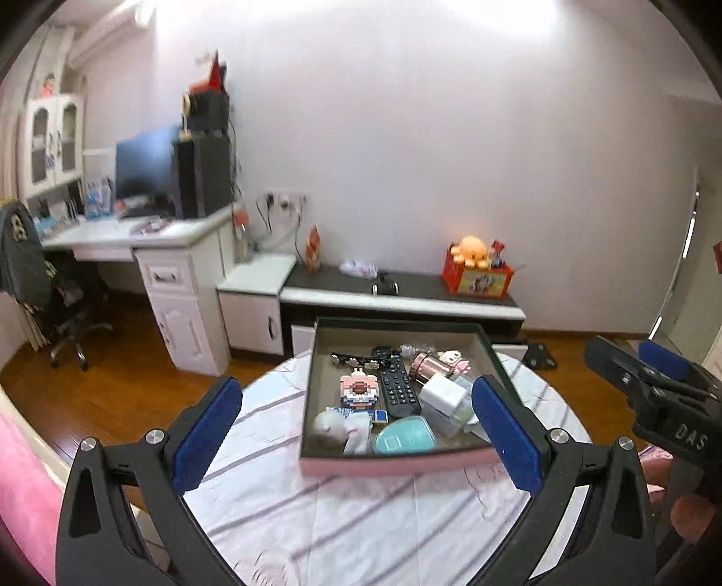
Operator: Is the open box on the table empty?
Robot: No, the box has several items in it.
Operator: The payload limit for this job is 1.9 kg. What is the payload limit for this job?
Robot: The payload limit is 1.9 kg.
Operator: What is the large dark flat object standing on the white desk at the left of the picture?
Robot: A computer monitor
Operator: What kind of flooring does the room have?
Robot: Brown, wood-look flooring
Operator: Would the black remote at pixel <397, 386> be more than 60 cm from the camera in this shot?
Robot: no
Operator: How much distance separates the camera from the little pink doll at pixel <454, 359>? Answer in a sentence.
Robot: I'd say 41.0 cm.
